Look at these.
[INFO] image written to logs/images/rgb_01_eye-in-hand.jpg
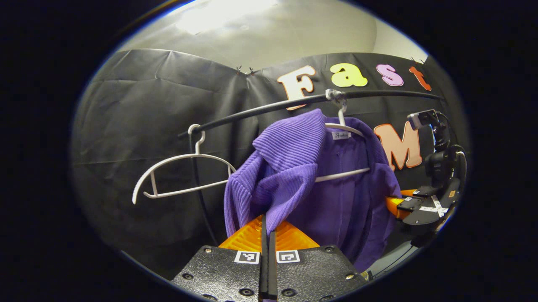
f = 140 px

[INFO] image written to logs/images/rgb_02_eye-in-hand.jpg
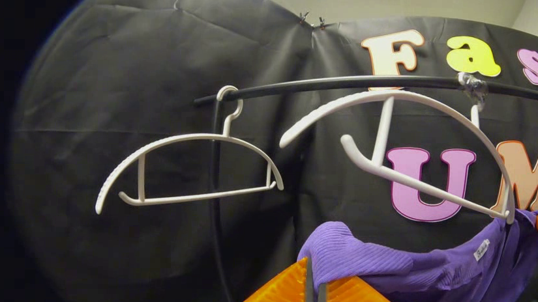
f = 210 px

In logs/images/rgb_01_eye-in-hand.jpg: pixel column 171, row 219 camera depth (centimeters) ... 34.6
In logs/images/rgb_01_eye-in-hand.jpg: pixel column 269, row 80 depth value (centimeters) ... 97.0
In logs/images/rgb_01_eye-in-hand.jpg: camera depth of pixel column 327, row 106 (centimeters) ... 69.9
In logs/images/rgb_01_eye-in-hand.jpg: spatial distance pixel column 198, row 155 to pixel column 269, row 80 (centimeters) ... 97.3
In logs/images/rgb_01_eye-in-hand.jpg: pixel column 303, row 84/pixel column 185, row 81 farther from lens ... pixel column 303, row 84
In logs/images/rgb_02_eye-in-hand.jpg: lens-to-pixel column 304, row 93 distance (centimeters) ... 88.3
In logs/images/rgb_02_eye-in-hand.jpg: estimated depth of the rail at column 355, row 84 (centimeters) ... 23.8
